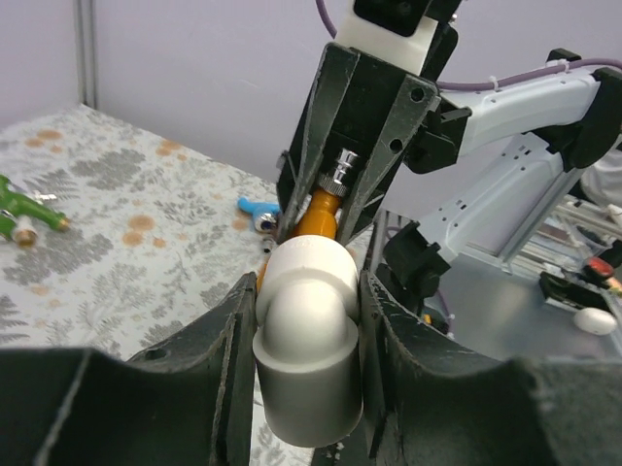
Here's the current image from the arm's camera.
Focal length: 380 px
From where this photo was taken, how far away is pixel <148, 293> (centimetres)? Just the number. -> 50.7
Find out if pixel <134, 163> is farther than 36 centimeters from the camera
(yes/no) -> yes
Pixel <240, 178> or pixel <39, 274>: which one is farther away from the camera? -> pixel <240, 178>
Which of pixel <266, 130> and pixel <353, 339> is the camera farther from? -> pixel <266, 130>
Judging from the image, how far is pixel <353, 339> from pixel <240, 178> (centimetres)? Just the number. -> 71.8
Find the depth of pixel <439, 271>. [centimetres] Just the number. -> 52.1
